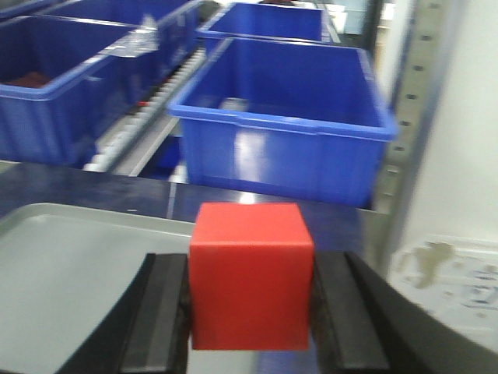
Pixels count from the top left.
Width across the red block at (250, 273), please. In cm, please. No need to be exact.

roughly 3 centimetres

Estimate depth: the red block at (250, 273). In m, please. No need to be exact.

roughly 0.11 metres

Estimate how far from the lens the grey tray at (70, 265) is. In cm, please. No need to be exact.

roughly 48 centimetres

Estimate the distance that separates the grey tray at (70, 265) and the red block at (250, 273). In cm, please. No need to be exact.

roughly 44 centimetres

